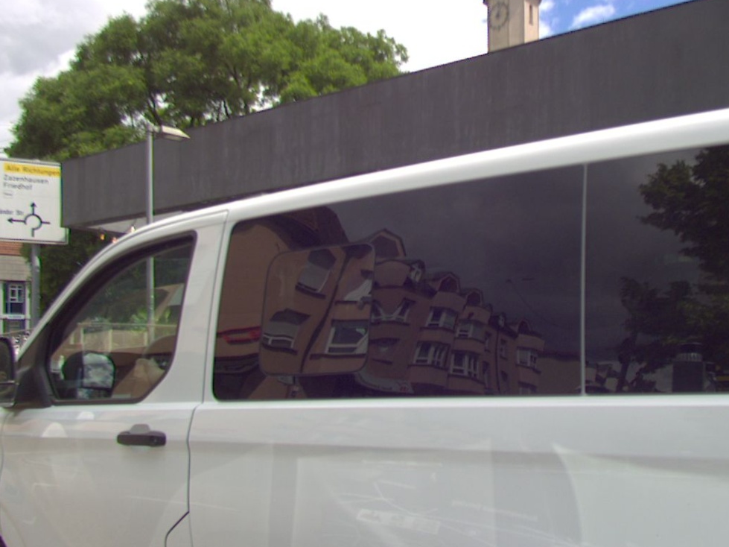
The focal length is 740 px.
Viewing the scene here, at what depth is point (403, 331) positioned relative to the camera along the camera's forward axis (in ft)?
6.24

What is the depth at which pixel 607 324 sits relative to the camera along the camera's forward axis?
1.54m

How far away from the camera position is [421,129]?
6.48ft

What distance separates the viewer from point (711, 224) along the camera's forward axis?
1445 millimetres

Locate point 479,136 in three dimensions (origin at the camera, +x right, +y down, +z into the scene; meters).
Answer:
(0.30, -0.34, 1.91)

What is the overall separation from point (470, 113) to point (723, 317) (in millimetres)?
771

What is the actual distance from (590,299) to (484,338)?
0.91ft

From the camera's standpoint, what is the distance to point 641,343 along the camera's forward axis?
1492 mm

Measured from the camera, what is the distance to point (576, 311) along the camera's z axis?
1585 millimetres

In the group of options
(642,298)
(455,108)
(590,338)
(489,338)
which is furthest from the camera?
(455,108)

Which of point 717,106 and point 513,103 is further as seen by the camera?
point 513,103

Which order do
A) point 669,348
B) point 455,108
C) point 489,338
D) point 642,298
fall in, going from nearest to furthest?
point 642,298
point 669,348
point 489,338
point 455,108

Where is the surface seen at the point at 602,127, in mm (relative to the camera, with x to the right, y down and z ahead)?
(528, -310, 1620)

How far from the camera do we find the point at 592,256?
175 cm

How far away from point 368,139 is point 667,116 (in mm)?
807

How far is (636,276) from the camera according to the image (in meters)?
1.55

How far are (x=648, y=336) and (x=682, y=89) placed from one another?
492mm

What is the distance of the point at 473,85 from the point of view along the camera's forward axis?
182cm

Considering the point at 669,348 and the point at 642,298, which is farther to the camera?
the point at 669,348

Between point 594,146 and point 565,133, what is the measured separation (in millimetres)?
85

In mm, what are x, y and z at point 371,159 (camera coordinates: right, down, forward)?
(25, -293, 2018)

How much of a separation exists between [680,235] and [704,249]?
6 centimetres

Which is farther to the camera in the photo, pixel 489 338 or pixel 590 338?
pixel 489 338
